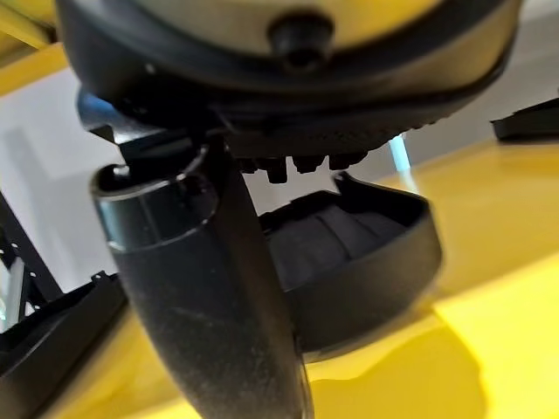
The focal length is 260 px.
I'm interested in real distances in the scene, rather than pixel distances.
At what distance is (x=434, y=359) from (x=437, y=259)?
5.0 cm

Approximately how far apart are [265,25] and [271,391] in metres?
0.075

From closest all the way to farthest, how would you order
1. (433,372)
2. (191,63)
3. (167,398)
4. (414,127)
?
(191,63)
(414,127)
(433,372)
(167,398)

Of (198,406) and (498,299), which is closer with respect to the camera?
(198,406)

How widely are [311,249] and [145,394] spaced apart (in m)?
0.140

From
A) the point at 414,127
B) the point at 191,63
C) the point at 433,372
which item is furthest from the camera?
the point at 433,372

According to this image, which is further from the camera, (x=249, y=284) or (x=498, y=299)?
(x=498, y=299)

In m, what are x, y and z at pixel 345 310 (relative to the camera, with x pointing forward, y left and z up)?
(0.116, -0.030, -0.041)

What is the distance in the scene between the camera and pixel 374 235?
17.9 cm

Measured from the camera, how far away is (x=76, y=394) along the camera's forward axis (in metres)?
0.178

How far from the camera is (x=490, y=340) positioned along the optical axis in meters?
0.101

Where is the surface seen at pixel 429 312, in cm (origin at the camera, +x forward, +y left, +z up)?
(12.4, -7.2, -4.5)

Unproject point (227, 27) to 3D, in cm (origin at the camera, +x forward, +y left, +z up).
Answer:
(4.0, 0.8, 2.9)

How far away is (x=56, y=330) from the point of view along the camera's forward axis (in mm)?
202

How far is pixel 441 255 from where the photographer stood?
13.8 cm

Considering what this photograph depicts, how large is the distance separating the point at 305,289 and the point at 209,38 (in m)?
0.096

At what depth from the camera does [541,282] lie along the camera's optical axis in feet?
0.377

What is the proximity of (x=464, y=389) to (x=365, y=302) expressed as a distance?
0.142 ft

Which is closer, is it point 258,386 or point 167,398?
point 258,386

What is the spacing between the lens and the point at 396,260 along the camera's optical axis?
12.1 centimetres

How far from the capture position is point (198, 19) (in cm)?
4.0

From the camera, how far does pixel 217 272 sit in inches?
2.00

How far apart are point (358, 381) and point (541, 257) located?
0.365 ft
